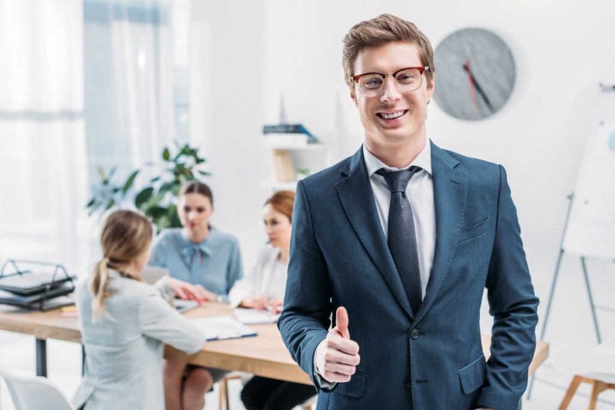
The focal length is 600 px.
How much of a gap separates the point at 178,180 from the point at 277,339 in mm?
2310

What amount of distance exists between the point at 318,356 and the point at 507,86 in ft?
10.3

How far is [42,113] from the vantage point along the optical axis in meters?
4.67

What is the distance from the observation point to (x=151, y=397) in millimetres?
2377

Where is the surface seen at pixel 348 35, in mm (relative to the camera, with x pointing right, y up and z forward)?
(84, 350, 1242)

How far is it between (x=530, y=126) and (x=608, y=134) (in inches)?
21.0

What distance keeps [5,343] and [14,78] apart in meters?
2.00

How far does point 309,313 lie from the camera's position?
131 centimetres

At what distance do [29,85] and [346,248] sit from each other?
4.15 metres

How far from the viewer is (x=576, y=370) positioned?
2691mm

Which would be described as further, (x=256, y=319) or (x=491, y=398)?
(x=256, y=319)

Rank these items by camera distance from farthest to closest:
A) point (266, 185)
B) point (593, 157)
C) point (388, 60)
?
point (266, 185) > point (593, 157) > point (388, 60)

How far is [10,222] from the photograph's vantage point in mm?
4656

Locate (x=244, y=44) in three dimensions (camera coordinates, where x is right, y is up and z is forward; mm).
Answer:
(-509, 1304, 4875)

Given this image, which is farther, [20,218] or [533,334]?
[20,218]

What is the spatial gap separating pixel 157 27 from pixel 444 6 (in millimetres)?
2399

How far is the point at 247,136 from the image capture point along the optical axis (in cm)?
492

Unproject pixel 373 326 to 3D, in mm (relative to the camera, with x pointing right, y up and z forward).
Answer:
(133, -243, 1201)

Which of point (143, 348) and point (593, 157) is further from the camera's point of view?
point (593, 157)

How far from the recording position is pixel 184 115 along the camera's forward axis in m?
5.20

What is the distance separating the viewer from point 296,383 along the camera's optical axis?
8.62ft

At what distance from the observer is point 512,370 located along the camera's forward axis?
125 cm

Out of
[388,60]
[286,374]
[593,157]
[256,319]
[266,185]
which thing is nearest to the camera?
[388,60]
